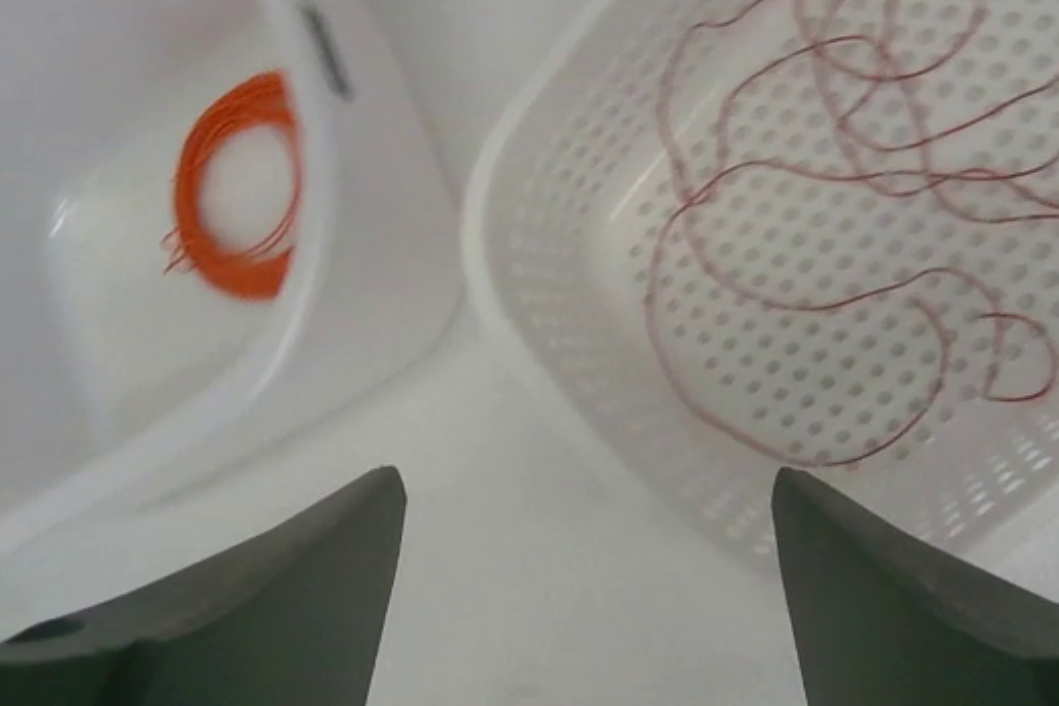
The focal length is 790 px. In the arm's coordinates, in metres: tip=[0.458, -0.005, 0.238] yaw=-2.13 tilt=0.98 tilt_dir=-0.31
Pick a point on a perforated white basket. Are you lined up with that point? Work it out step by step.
Perforated white basket: pixel (571, 207)
Where the gripper would land if it went straight down: (767, 452)
Offset right in the image ≈ -0.084 m
Offset up in the image ≈ 0.113 m
Image right, in the arm's axes = (cos(yaw), sin(yaw)) = (cos(-2.13), sin(-2.13)) = (-0.531, -0.848)
Image up, in the arm's axes = (-sin(yaw), cos(yaw)) = (0.848, -0.531)
Move = offset right × image right + offset up × image up = -0.084 × (-0.531, -0.848) + 0.113 × (0.848, -0.531) = (0.140, 0.011) m
Target = tip + move = (0.458, -0.005) + (0.140, 0.011) = (0.598, 0.006) m
Length of the move = √(0.140² + 0.011²) = 0.140 m
Lined up (within 0.02 m)? 0.140 ≥ 0.02, so no
